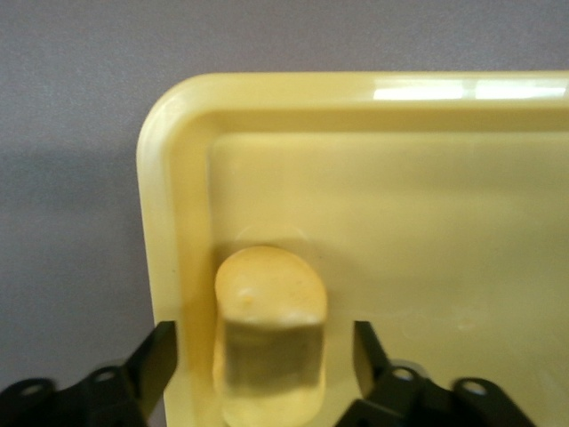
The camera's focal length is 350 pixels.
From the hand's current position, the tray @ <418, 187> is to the right.
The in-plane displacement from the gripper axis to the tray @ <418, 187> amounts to 80 millimetres to the right and 76 millimetres up.
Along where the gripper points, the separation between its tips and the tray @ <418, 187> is 26 millimetres.
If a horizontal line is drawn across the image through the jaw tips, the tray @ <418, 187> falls above it.
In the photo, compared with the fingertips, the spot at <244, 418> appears lower.
